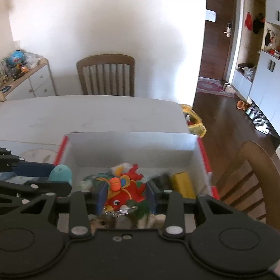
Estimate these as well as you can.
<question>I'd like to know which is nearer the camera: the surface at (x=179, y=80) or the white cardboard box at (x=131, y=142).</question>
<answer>white cardboard box at (x=131, y=142)</answer>
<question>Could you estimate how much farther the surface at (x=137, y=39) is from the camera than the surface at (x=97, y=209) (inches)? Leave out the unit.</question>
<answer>37.5</answer>
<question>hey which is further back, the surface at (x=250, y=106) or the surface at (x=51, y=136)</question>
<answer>surface at (x=250, y=106)</answer>
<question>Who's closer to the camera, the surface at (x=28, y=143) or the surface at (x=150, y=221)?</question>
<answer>surface at (x=150, y=221)</answer>
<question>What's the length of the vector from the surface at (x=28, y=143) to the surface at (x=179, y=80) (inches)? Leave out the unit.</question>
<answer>46.9</answer>
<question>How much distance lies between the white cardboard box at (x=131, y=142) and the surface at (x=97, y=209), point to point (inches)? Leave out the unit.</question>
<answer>9.8</answer>
